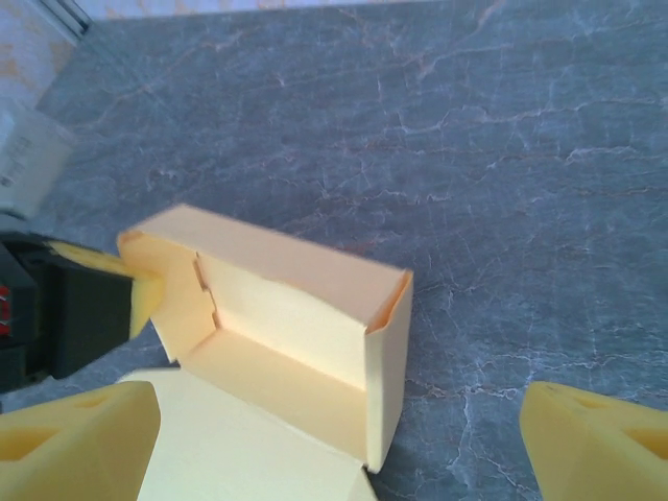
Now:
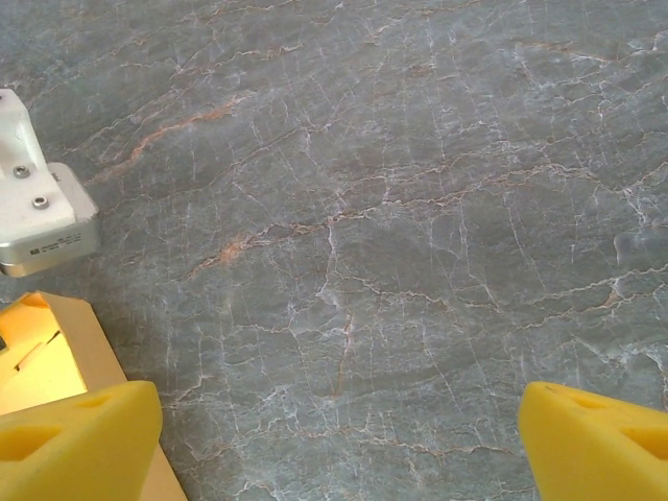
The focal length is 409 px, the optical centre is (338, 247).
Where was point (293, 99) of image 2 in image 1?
[438, 252]
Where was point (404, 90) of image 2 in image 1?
[555, 269]
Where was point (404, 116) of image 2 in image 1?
[553, 297]
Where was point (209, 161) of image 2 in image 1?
hidden
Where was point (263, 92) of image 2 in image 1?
[407, 237]
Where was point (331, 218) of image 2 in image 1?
[468, 388]
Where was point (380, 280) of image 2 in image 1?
[517, 470]
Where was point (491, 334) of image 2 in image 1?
out of view
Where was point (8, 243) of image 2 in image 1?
moved
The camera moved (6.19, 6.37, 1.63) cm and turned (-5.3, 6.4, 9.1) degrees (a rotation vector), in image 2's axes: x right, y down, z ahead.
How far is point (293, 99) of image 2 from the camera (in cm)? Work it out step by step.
Same point in image 1: (438, 252)
Lens distortion: small
With the camera's turn undone = (438, 252) rotated by (5.3, -6.4, -9.1) degrees = (388, 202)
Disparity in y = 202 - 99 = 103 px
Pixels from centre = 202 - 247 = -45 px
Depth = (focal length * move down - pixels from centre * move ahead) / disparity = (409 * 6.37 - (-45) * 1.63) / 103 = (2605.33 - (-73.35)) / 103 = 2678.68 / 103 = 26.0 cm
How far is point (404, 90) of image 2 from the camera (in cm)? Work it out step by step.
Same point in image 1: (555, 269)
Lens distortion: small
With the camera's turn undone = (555, 269) rotated by (5.3, -6.4, -9.1) degrees = (498, 202)
Disparity in y = 202 - 90 = 112 px
Pixels from centre = 202 - 247 = -45 px
Depth = (focal length * move down - pixels from centre * move ahead) / disparity = (409 * 6.37 - (-45) * 1.63) / 112 = (2605.33 - (-73.35)) / 112 = 2678.68 / 112 = 23.9 cm
